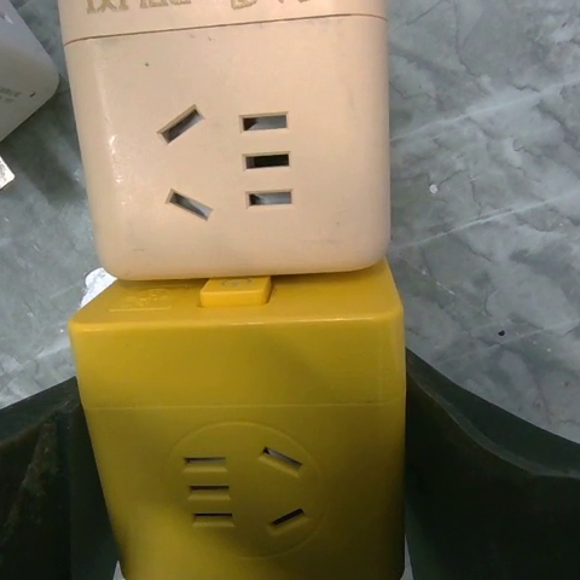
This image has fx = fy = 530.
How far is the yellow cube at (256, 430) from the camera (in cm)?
9.3
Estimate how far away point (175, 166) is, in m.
0.088
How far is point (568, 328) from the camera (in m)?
0.147
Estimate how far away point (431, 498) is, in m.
0.097
